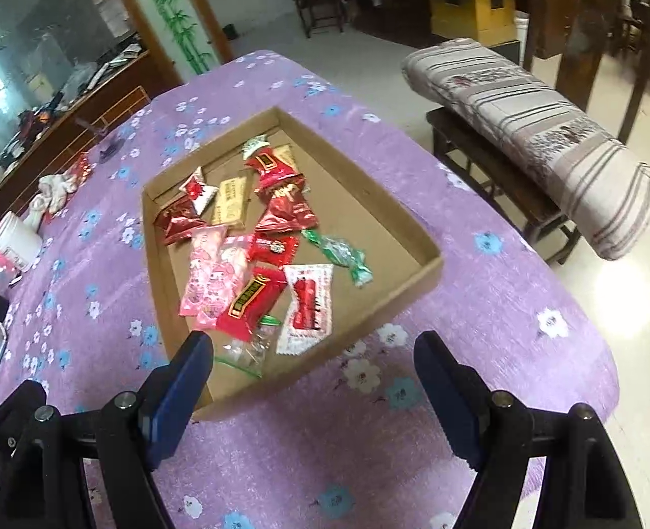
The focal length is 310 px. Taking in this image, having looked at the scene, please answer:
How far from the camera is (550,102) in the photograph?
511 mm

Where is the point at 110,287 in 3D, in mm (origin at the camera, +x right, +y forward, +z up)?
(-263, 320, -32)

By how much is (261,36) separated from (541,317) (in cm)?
407.6

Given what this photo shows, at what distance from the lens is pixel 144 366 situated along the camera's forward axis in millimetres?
251

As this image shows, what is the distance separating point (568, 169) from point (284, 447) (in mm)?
573

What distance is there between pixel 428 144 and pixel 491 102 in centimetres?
81.9

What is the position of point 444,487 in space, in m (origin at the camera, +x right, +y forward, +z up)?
(0.073, 0.144, -0.135)

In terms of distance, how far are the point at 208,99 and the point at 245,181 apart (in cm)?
34.4

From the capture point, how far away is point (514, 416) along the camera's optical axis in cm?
6.5

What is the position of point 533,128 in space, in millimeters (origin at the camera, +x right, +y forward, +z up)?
(411, 470, 258)

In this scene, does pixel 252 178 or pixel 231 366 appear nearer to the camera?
pixel 231 366

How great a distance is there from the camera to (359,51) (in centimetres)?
209.8

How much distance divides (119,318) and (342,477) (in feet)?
0.92

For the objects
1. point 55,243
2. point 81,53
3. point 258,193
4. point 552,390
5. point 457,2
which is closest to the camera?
point 552,390

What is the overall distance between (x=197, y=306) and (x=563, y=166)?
0.59m

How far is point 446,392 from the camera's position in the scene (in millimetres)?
85

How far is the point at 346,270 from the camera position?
249mm

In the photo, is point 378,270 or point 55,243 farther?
point 55,243

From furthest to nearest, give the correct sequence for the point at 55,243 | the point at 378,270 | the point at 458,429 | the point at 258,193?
1. the point at 55,243
2. the point at 258,193
3. the point at 378,270
4. the point at 458,429

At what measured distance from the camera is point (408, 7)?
2.03 m

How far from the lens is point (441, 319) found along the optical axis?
209 millimetres

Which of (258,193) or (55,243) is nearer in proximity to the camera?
(258,193)

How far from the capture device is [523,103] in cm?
51.6
